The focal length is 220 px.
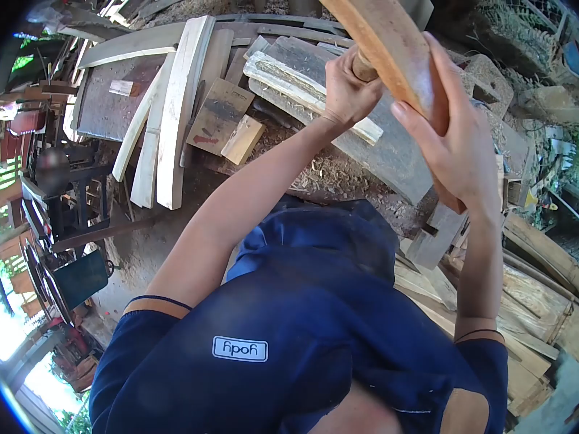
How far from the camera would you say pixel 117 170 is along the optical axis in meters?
0.672

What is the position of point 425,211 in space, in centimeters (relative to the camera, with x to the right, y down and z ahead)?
(39.1, -1.6, 55.4)

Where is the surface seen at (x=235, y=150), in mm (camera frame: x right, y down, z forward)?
(-145, -176, 566)

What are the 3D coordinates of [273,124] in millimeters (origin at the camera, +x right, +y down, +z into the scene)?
(-44, -247, 557)

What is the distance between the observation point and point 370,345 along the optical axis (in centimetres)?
13.5

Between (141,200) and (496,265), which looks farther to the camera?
(141,200)

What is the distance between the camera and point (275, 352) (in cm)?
13.1

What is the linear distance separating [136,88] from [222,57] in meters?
0.417

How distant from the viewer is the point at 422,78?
133 mm

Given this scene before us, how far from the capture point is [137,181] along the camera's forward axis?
2.172 ft

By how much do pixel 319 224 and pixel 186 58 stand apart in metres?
0.583

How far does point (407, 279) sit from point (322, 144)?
1049mm

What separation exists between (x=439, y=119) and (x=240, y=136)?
0.491 meters

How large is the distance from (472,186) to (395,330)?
0.139 metres

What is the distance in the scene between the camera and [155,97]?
1.767ft

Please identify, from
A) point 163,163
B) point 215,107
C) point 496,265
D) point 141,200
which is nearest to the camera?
point 496,265

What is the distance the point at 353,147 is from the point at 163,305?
0.408 meters

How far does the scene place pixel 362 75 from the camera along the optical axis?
0.632 ft

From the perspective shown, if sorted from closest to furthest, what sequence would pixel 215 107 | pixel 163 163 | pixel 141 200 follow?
pixel 215 107 → pixel 163 163 → pixel 141 200

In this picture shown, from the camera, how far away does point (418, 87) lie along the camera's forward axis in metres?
0.137

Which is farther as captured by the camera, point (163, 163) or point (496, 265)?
point (163, 163)

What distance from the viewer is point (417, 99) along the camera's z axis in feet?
0.467

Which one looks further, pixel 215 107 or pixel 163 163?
pixel 163 163
